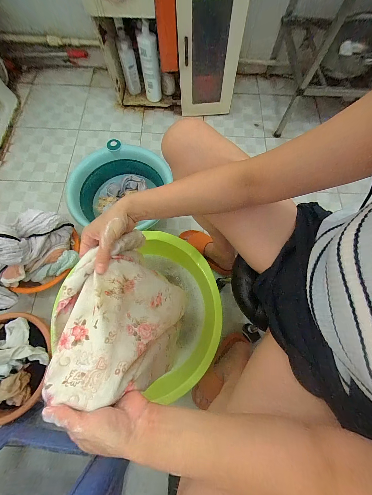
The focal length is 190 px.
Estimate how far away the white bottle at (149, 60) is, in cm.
82.8
